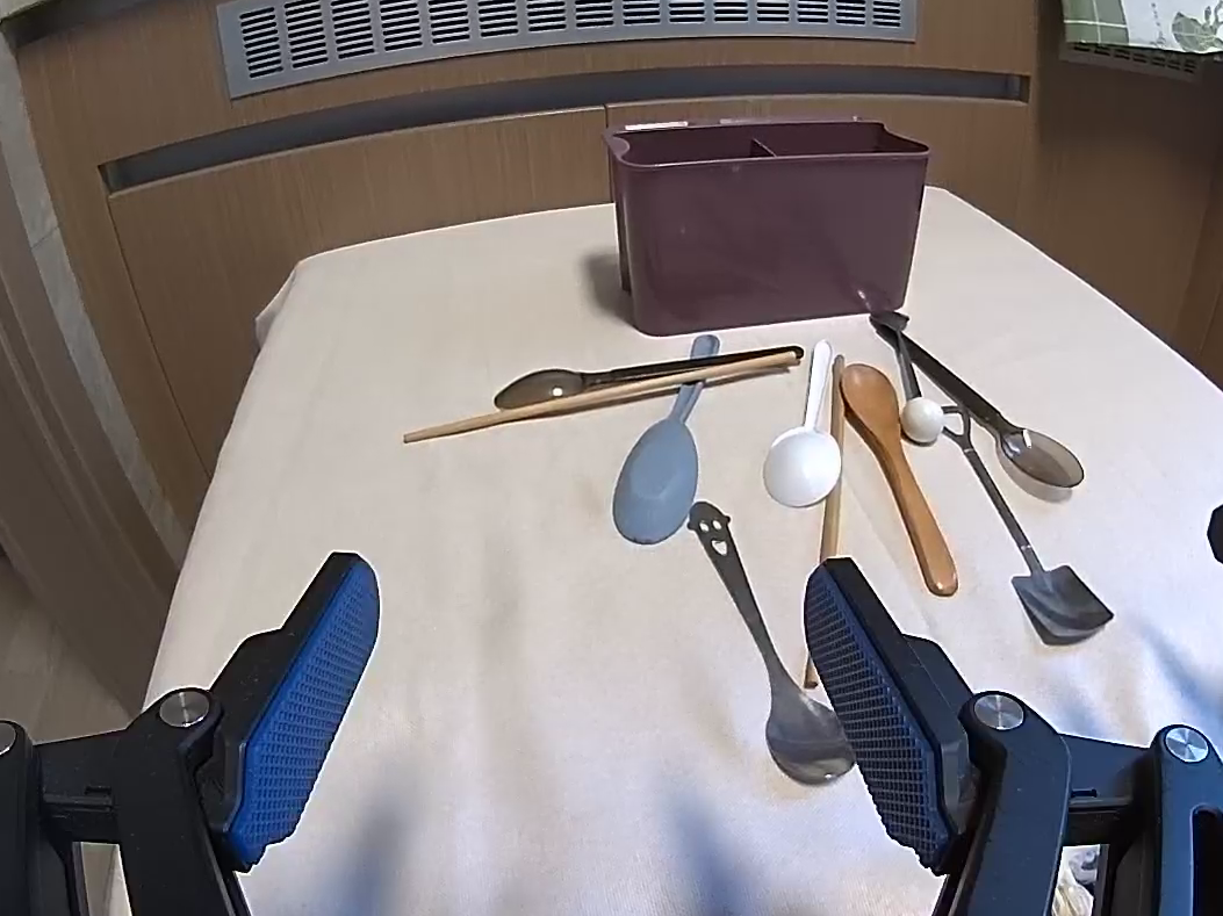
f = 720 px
Estimate, in the real 3D scene, the distance from the wooden spoon @ column 872, row 402 to the blue spoon @ column 653, row 497. Roughly is fine. Reply in plain English. Answer: Looks like 5 inches.
Let me know the depth of the small shovel spoon @ column 1059, row 601. Roughly is fine. Reply in plain English. Answer: Maybe 9 inches.
Pick the farther one: the blue spoon @ column 653, row 497 or the grey vent @ column 479, row 4. Reply in plain English. Answer: the grey vent
